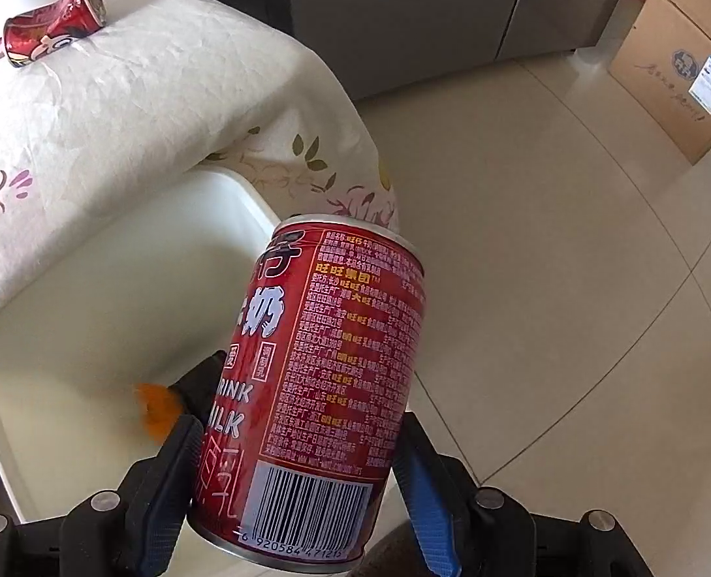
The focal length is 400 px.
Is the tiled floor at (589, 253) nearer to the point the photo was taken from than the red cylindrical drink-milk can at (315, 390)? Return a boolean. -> false
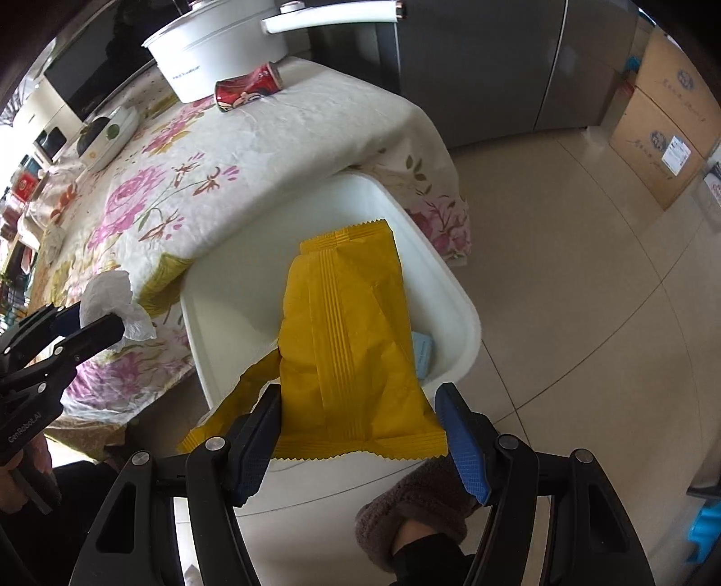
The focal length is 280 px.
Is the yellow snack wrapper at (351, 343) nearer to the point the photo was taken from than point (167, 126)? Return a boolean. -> true
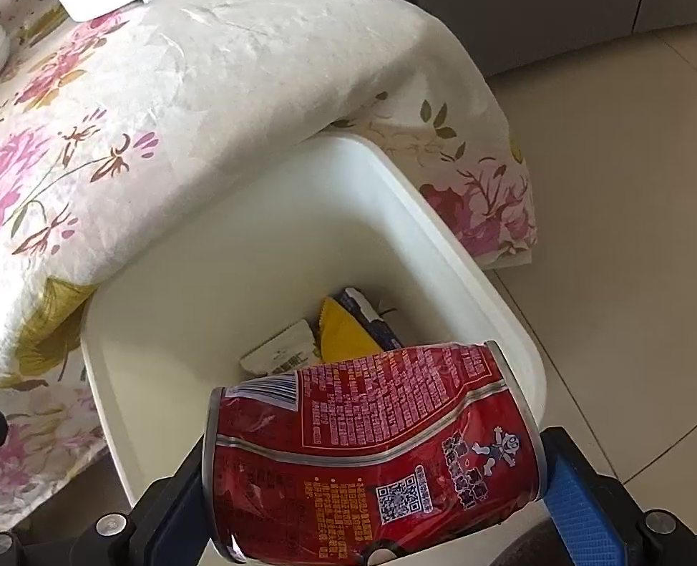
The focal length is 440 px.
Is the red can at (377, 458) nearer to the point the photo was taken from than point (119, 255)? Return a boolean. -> true
